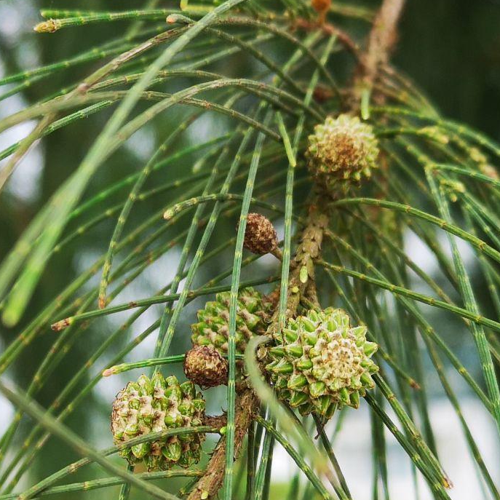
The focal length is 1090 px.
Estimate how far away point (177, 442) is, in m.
0.150
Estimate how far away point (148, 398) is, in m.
0.149
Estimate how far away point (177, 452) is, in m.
0.150
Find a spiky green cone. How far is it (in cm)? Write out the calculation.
Location: (322, 362)
Endpoints: (276, 389), (367, 335)
Span in pixels = sqrt((367 - 276)^2 + (389 - 335)^2) = 106 px
True span ≈ 1.4 cm
Depth = focal length * true span / span in pixels = 1090 * 1.4 / 106 = 14.4 cm
